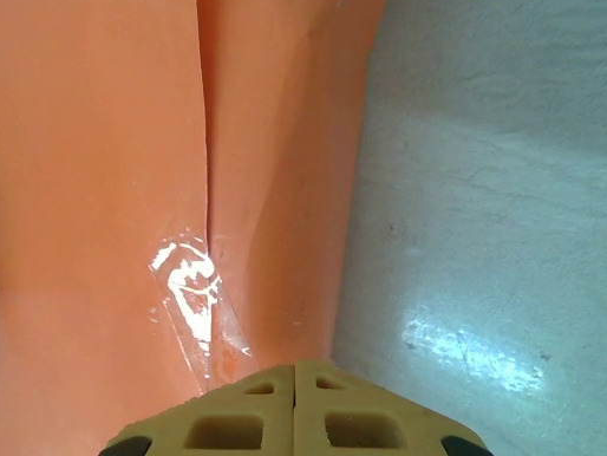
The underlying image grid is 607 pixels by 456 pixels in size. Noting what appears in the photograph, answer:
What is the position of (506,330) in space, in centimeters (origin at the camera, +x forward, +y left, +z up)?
(14.7, -6.3, -3.2)

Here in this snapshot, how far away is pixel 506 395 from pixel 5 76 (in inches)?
6.71

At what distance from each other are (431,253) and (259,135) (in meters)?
0.084

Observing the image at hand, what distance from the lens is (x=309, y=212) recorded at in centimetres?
9.8

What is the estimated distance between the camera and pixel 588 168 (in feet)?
0.402

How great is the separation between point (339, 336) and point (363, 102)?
0.086 m

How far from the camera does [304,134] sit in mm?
88

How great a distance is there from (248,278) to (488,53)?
0.288 feet

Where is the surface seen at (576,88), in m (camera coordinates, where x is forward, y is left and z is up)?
(0.118, -0.070, 0.036)

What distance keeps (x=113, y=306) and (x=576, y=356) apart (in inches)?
5.25

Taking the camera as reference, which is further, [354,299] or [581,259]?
[354,299]

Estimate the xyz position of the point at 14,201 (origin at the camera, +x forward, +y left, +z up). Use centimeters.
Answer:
(12.6, 8.0, 0.7)

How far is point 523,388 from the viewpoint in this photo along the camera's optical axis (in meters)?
0.150

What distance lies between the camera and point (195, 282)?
0.102m

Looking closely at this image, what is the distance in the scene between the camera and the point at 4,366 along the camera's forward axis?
0.160 meters

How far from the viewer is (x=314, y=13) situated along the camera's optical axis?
77 millimetres

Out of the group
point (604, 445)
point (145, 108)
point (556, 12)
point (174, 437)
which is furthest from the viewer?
point (604, 445)

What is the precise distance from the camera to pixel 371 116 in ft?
0.471

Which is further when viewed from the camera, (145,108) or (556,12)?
(556,12)

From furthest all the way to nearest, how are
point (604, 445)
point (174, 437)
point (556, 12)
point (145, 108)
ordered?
point (604, 445)
point (556, 12)
point (145, 108)
point (174, 437)

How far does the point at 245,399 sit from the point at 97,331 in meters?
0.073

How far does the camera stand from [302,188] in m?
0.094

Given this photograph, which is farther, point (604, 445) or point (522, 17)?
point (604, 445)
